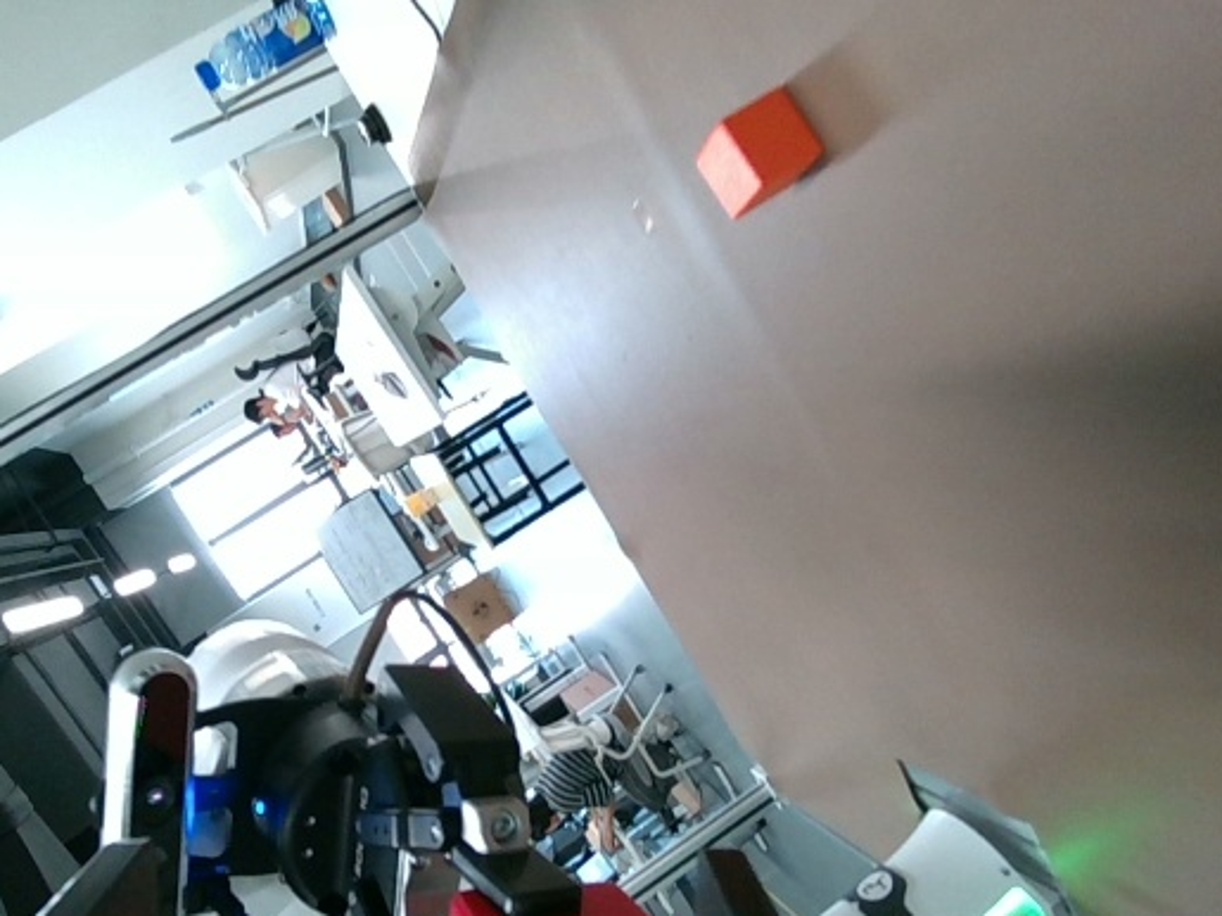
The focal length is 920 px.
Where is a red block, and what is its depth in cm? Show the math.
Location: (762, 150)
Endpoints: (710, 183), (805, 120)
Size in pixels = √((805 − 710)² + (183 − 120)²) = 114 px
Real size ≈ 6.8 cm
Depth = focal length × real size ÷ size in pixels = 920 × 6.8 ÷ 114 = 54.9 cm
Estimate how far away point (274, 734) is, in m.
0.354
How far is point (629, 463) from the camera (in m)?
1.290
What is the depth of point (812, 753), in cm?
130.9
